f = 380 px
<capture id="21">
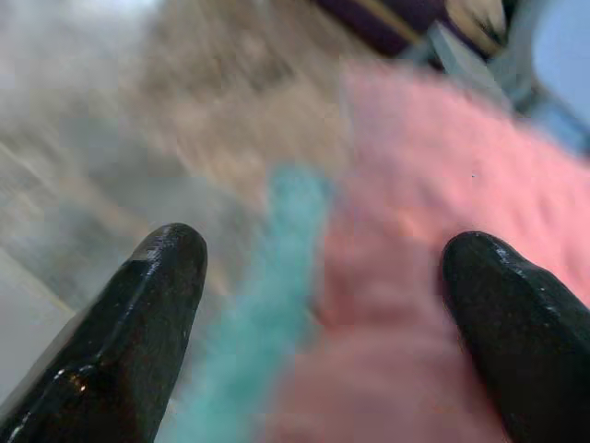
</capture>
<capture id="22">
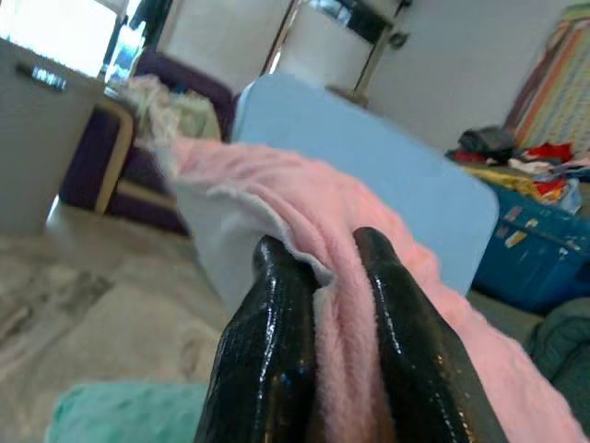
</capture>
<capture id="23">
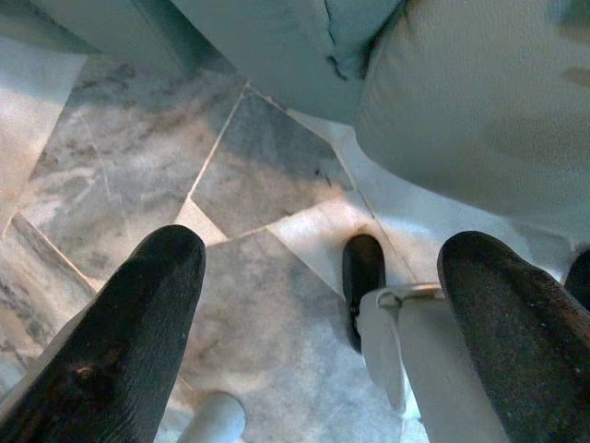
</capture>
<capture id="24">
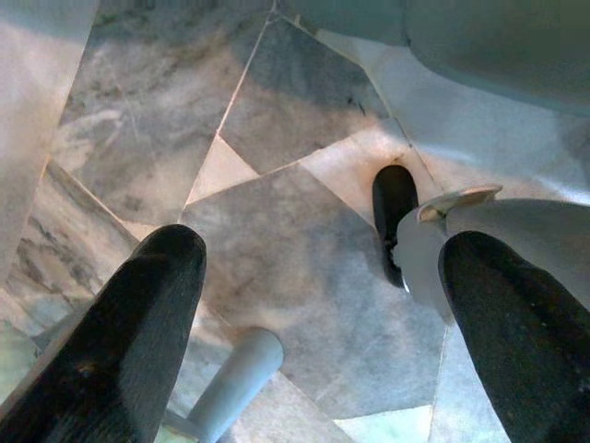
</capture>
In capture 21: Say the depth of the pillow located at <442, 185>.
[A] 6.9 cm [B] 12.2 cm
B
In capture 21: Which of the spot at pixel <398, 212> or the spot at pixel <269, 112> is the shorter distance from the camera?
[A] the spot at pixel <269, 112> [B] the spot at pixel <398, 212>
B
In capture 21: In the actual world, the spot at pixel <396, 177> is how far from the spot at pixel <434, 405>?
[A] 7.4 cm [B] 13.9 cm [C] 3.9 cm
A
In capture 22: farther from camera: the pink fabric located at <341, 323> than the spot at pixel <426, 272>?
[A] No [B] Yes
A
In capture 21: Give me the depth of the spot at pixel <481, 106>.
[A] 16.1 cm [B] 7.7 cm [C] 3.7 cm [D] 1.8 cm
A
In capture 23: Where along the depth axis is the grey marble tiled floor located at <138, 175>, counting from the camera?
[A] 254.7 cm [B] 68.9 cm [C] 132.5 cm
B
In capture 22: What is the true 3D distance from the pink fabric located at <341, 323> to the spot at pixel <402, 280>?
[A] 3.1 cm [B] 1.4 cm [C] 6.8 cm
B
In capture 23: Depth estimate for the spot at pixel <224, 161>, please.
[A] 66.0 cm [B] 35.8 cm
A
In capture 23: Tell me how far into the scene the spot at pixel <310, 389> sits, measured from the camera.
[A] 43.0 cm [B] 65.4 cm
B
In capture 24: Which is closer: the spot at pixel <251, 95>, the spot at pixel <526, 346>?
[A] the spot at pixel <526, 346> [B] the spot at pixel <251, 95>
A
